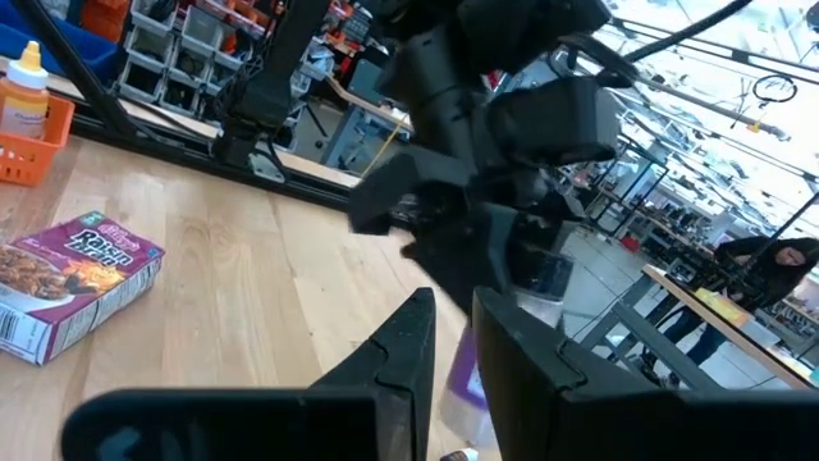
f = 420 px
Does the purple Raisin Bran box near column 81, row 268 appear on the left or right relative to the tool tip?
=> left
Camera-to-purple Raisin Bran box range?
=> approx. 30.6 centimetres
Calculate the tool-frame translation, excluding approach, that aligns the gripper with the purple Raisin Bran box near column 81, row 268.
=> 25.8 centimetres to the left, then 7.7 centimetres down
